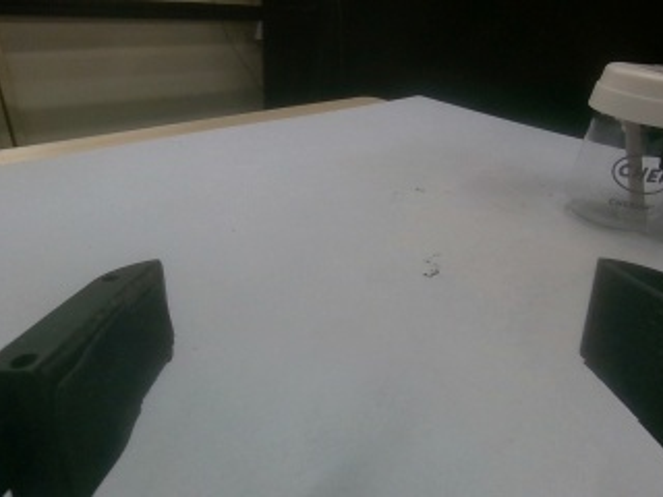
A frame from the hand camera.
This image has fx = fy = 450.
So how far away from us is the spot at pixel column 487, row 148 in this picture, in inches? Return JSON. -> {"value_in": 20.4}
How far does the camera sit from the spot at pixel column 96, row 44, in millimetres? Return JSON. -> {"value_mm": 1379}
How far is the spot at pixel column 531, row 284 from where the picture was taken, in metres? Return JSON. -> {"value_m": 0.276}
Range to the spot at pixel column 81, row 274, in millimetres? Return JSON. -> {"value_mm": 245}
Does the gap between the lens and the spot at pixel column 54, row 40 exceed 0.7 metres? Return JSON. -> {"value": true}
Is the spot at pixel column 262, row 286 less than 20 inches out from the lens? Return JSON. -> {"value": true}
